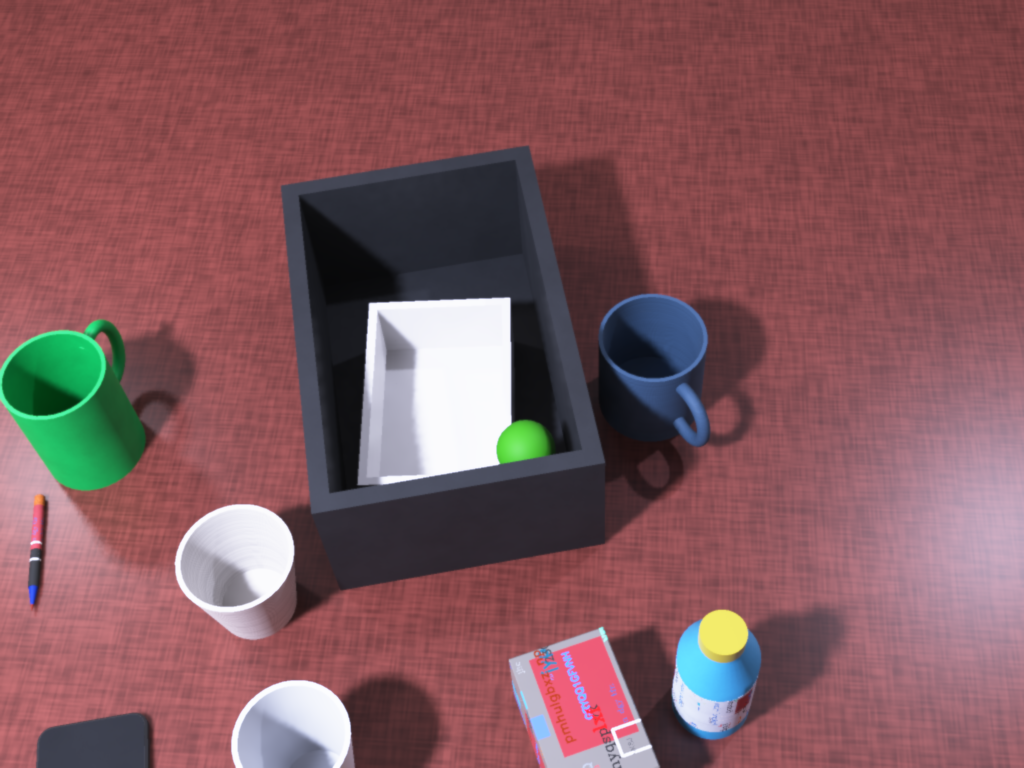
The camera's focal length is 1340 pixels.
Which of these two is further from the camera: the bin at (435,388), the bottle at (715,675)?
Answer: the bin
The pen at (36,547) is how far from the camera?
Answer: around 1017 mm
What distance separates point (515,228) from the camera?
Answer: around 1128 mm
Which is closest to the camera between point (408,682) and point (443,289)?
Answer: point (408,682)
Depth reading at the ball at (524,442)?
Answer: around 939 mm
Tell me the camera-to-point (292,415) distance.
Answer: around 1081 mm
